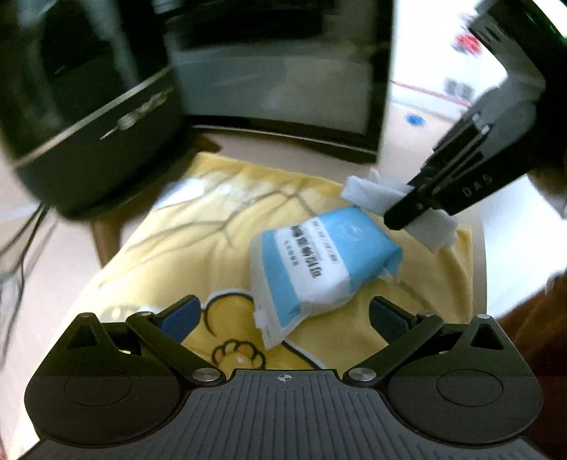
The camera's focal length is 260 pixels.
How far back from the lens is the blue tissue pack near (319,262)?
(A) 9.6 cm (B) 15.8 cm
B
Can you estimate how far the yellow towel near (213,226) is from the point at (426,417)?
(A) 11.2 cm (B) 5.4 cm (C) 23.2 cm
C
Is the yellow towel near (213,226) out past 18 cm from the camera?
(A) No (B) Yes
B
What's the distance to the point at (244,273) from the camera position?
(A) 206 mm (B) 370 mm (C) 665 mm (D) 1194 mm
A
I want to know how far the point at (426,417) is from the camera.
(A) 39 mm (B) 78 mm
A
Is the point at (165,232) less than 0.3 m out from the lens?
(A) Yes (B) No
A
